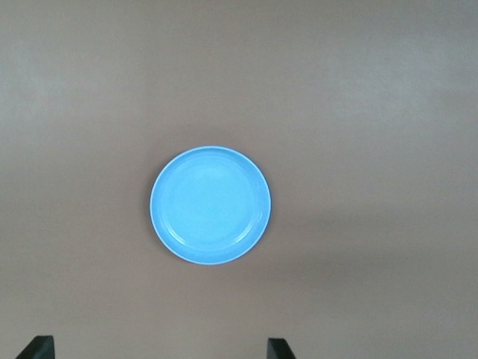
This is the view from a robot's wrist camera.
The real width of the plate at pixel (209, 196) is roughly 19.7 cm.
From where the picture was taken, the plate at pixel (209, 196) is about 60.6 cm away.
